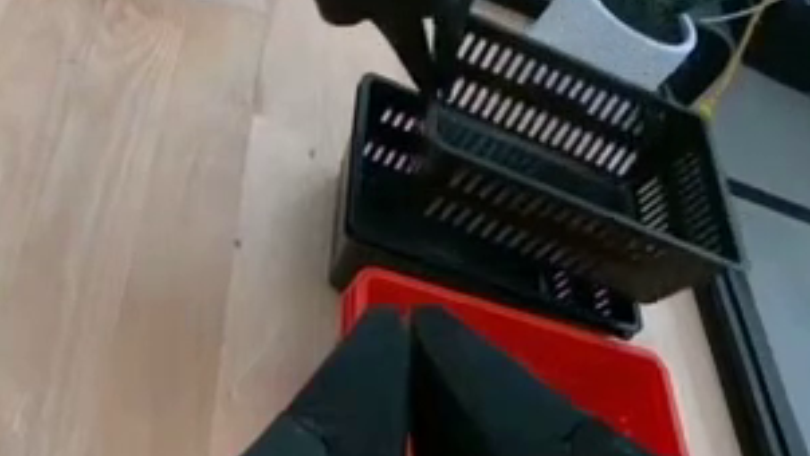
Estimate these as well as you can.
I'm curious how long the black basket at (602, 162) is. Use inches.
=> 6.3 in
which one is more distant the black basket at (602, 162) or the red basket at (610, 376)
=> the black basket
